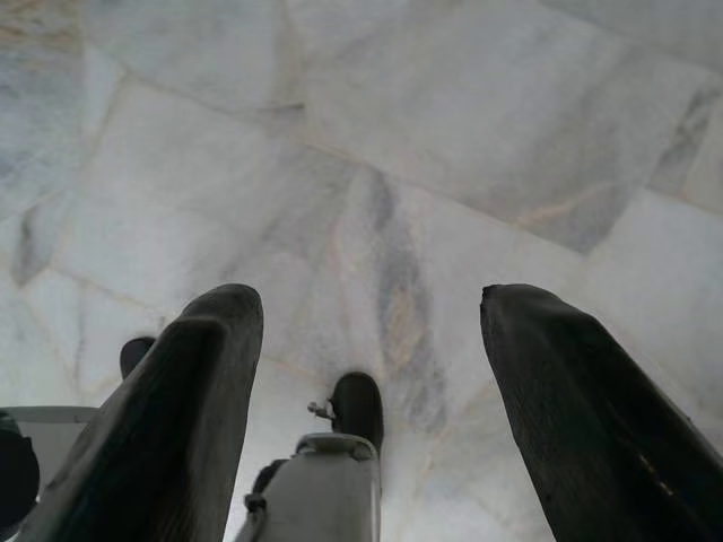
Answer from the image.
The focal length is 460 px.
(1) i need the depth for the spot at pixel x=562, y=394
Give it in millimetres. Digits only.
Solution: 67
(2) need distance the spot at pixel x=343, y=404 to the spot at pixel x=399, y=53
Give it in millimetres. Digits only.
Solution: 520
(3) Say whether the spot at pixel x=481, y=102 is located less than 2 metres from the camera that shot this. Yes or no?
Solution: Yes
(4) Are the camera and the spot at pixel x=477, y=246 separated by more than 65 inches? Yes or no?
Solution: No
